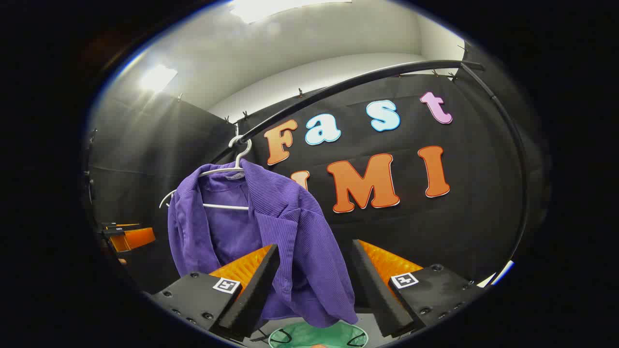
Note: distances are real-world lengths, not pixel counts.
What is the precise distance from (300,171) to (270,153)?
0.325 m

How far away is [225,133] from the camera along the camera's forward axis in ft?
3.860

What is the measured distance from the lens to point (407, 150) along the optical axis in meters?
0.704

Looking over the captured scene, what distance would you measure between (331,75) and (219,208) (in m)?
1.994

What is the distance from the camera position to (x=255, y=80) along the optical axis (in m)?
1.993

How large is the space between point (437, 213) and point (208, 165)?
1.012 m

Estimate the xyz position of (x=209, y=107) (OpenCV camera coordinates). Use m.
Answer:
(-2.095, -1.650, 2.372)

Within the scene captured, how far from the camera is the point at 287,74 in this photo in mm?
1813

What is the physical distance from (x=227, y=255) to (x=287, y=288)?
0.628 feet

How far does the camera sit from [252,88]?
205.8cm

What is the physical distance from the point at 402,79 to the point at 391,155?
2.289ft

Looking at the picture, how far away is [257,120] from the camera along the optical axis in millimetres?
1235

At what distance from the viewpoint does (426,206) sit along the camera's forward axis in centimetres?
63.4

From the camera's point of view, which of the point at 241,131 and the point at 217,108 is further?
the point at 217,108

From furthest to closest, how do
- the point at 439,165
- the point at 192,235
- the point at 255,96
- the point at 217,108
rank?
the point at 217,108
the point at 255,96
the point at 439,165
the point at 192,235

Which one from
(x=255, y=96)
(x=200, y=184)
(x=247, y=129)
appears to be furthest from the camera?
(x=255, y=96)

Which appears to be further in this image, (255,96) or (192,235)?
(255,96)

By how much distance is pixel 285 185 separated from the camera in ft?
1.099

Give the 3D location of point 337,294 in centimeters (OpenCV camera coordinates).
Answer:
(6.1, 30.3, 25.6)

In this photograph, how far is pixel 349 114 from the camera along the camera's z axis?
2.879 ft

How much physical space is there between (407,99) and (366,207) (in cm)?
81.0

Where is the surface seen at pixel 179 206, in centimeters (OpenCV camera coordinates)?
(-29.9, 7.3, 25.3)
